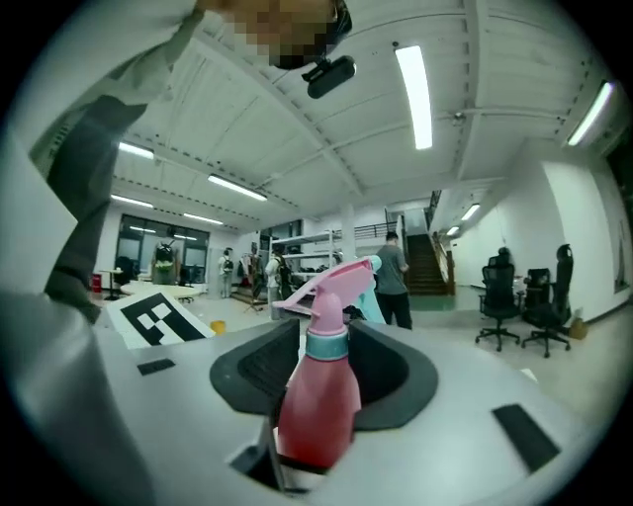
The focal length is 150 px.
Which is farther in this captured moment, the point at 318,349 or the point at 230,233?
the point at 230,233

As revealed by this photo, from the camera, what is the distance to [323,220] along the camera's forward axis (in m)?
4.986

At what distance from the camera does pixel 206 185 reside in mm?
2569

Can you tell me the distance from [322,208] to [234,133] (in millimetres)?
2513

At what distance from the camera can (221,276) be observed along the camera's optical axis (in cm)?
406.4

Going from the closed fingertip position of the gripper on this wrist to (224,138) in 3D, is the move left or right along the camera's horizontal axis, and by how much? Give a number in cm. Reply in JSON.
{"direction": "left", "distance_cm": 130.9}

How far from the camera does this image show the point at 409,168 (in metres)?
2.196

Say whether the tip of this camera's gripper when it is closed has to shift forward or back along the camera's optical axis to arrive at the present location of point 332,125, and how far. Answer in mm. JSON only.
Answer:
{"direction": "forward", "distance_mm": 1426}

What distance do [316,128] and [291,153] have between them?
1.981 ft

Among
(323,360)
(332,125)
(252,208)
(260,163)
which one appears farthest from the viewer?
(252,208)

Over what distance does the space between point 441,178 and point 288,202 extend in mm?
3274

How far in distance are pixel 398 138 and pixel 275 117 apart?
1.627 meters

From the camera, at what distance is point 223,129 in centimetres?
141.8

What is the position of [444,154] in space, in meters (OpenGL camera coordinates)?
(1.994, 1.520, -1.719)

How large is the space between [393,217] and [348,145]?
3412mm

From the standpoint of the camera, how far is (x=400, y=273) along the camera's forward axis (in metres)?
1.602

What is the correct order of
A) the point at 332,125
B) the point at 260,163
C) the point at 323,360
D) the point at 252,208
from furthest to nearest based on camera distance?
1. the point at 252,208
2. the point at 260,163
3. the point at 332,125
4. the point at 323,360

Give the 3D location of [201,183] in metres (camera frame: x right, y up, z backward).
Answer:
(-2.447, 1.376, -2.461)

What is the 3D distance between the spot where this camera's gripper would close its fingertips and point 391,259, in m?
1.733

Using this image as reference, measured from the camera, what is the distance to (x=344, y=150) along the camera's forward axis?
77.35 inches

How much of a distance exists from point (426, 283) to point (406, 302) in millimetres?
2954

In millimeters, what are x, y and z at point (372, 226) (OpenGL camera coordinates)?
(1696, 738, -4621)

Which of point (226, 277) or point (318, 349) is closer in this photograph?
point (318, 349)

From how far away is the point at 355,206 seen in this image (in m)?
3.159

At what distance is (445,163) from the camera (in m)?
1.866

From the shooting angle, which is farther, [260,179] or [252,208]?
[252,208]

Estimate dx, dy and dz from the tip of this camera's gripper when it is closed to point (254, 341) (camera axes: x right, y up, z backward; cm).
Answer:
(-2.2, 1.2, 5.0)
